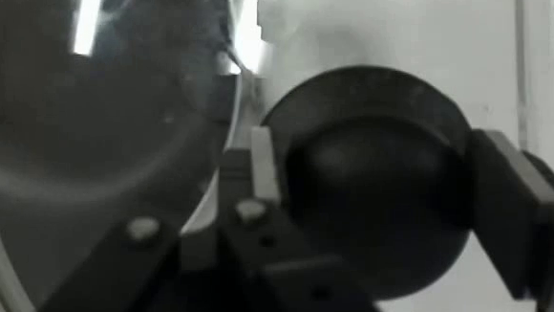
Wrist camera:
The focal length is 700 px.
Checking: how far is the spot at x=310, y=49 from my camera right now?
A) 394 mm
B) 742 mm
C) 1397 mm
D) 209 mm
A)
Taking 240 mm as the threshold, is the spot at x=342, y=156 beyond it from the camera?
A) Yes
B) No
B)
Can you tell how far the spot at x=519, y=33 is from the camera?
A) 382 mm
B) 194 mm
C) 98 mm
D) 50 mm
A)
which one closer to camera, the spot at x=452, y=159 or the spot at x=144, y=267?
A) the spot at x=144, y=267
B) the spot at x=452, y=159
A)
How far is the spot at x=144, y=267 to the spot at x=194, y=262?
A) 59 mm
B) 13 mm
C) 27 mm
D) 130 mm
B)
How far back from the lens is the spot at x=93, y=256?
A) 113 mm
B) 186 mm
A)
Need depth of the spot at x=194, y=262 from the camera.
A) 122 mm
B) 231 mm
A)
The spot at x=310, y=49 and the spot at x=93, y=256: distance?
A) 295 mm
B) 646 mm
A)
